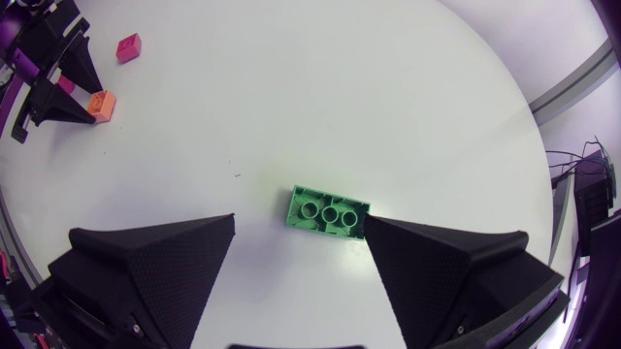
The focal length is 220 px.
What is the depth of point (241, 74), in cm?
21.6
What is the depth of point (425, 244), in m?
0.061
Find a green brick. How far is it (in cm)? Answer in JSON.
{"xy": [326, 213], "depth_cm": 16.5}
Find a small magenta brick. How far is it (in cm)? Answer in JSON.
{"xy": [128, 48], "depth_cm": 18.7}
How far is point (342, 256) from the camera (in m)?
0.176
